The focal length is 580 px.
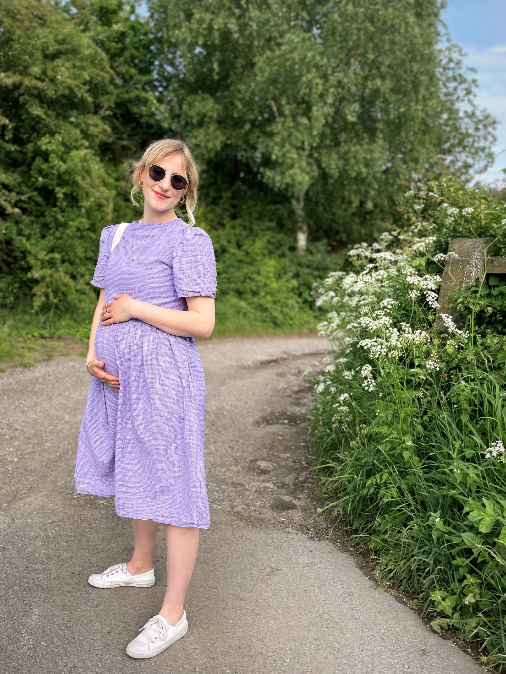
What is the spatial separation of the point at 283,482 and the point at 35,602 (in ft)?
6.78

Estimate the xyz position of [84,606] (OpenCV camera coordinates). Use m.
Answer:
(-0.78, 1.24, 2.68)

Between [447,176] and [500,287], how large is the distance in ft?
9.16

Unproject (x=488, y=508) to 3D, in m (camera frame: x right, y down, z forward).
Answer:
(1.06, 0.77, 2.62)

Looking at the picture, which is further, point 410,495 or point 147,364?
point 410,495

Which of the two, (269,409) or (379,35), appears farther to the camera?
(379,35)

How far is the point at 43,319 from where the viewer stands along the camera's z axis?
970 cm

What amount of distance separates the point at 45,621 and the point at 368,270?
397 centimetres

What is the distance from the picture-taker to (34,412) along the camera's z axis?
18.9 feet

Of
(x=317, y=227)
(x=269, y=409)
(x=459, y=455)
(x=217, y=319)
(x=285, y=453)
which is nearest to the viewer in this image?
(x=459, y=455)

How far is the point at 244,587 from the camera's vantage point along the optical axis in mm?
2930

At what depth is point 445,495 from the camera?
2997 mm

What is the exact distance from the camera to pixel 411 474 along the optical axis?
10.7ft

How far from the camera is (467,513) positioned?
288 cm

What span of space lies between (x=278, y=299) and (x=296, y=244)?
225 centimetres

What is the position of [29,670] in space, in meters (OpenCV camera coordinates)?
(-0.87, 1.29, 2.24)

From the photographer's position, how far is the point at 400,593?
2921 mm

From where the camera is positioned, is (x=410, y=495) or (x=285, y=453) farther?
(x=285, y=453)

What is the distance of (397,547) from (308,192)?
12.6 m

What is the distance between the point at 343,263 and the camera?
50.6 ft

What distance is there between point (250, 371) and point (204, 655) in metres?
6.09

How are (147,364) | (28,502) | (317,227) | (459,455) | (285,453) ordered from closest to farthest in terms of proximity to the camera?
(147,364), (459,455), (28,502), (285,453), (317,227)

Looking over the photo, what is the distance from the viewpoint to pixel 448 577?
9.02 ft
